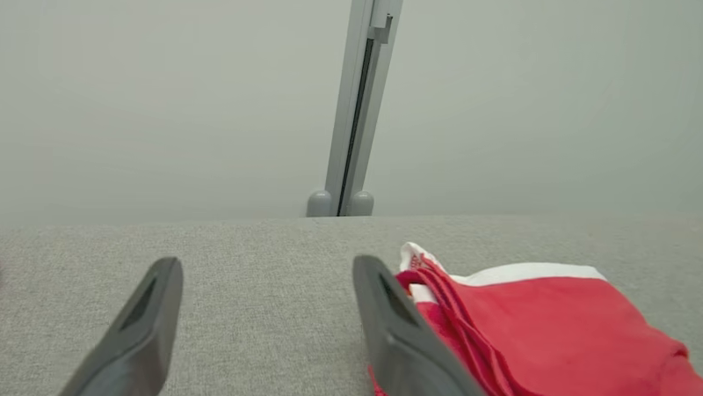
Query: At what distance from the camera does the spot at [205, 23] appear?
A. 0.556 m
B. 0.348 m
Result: A
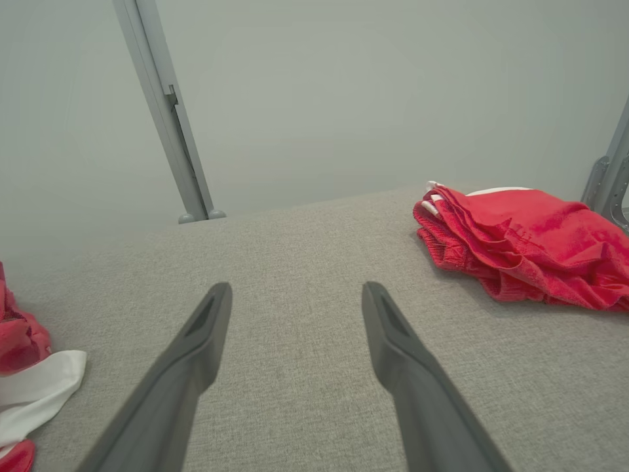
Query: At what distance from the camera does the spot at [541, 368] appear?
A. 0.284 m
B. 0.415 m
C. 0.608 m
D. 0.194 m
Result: D
